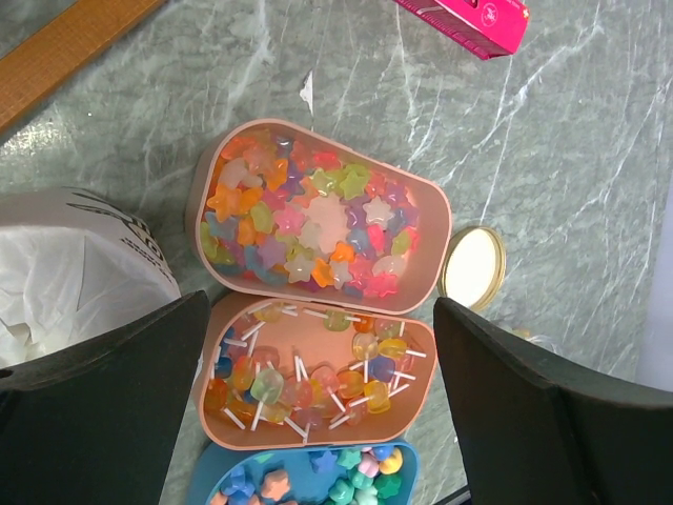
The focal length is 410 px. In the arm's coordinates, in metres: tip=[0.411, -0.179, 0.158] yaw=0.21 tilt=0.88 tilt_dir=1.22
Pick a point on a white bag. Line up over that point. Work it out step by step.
White bag: pixel (85, 270)
Spot straight below the gripper: (219, 254)
Gap right in the picture ≈ -0.072 m
Gap up in the picture ≈ 0.013 m (measured in the arm's xy plane; from this camera angle, the point appears below the landing spot)
Picture right, in the arm's axes = (cos(yaw), sin(yaw)) = (cos(0.21), sin(0.21)) = (0.978, 0.208)
Picture up, in the arm's axes = (-sin(yaw), cos(yaw)) = (-0.208, 0.978)
Move = gap right × picture right + gap up × picture up = -0.072 × (0.978, 0.208) + 0.013 × (-0.208, 0.978) = (-0.073, -0.002) m
Target = tip + move = (0.411, -0.179) + (-0.073, -0.002) = (0.338, -0.181) m
Distance to move = √((-0.073)² + (-0.002)²) = 0.073 m
Lined up to begin with (within 0.02 m)? 0.073 ≥ 0.02, so no
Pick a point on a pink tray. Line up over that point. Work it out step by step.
Pink tray: pixel (419, 279)
Spot straight below the gripper: (219, 254)
Gap right in the picture ≈ 0.158 m
Gap up in the picture ≈ -0.033 m
Picture right, in the arm's axes = (cos(yaw), sin(yaw)) = (cos(0.21), sin(0.21)) = (0.978, 0.208)
Picture up, in the arm's axes = (-sin(yaw), cos(yaw)) = (-0.208, 0.978)
Move = gap right × picture right + gap up × picture up = 0.158 × (0.978, 0.208) + (-0.033) × (-0.208, 0.978) = (0.161, 0.001) m
Target = tip + move = (0.411, -0.179) + (0.161, 0.001) = (0.572, -0.178) m
Distance to move = √(0.161² + 0.001²) = 0.161 m
Lined up to begin with (within 0.02 m)? 0.161 ≥ 0.02, so no
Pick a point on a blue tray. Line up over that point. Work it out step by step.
Blue tray: pixel (311, 486)
Spot straight below the gripper: (219, 254)
Gap right in the picture ≈ 0.076 m
Gap up in the picture ≈ -0.209 m
Picture right, in the arm's axes = (cos(yaw), sin(yaw)) = (cos(0.21), sin(0.21)) = (0.978, 0.208)
Picture up, in the arm's axes = (-sin(yaw), cos(yaw)) = (-0.208, 0.978)
Move = gap right × picture right + gap up × picture up = 0.076 × (0.978, 0.208) + (-0.209) × (-0.208, 0.978) = (0.118, -0.189) m
Target = tip + move = (0.411, -0.179) + (0.118, -0.189) = (0.529, -0.368) m
Distance to move = √(0.118² + (-0.189)²) = 0.223 m
Lined up to begin with (within 0.02 m)? 0.223 ≥ 0.02, so no
